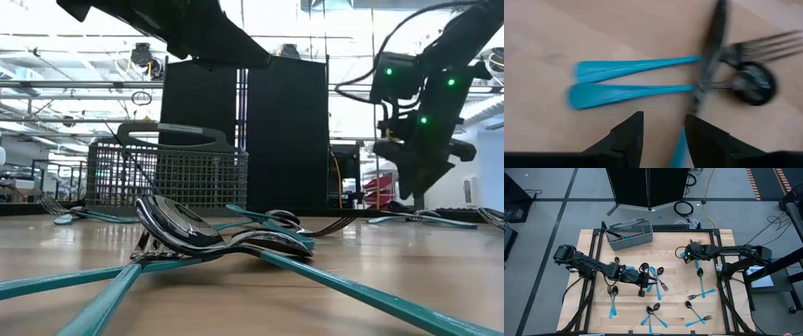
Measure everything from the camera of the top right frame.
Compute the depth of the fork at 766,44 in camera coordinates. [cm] 17.9 cm.
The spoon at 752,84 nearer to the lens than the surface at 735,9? Yes.
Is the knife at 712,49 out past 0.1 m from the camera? Yes.
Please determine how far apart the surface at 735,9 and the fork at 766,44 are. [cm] 4.8 cm.
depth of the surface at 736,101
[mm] 166 mm.
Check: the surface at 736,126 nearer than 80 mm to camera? No.
